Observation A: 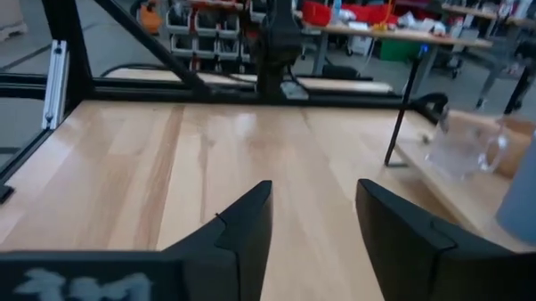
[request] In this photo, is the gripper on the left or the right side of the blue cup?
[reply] Left.
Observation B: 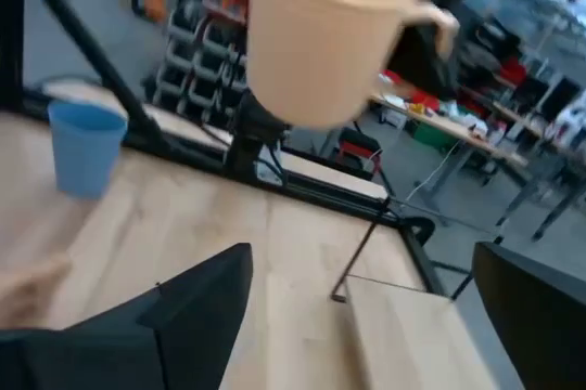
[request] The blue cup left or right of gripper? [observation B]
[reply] Left.
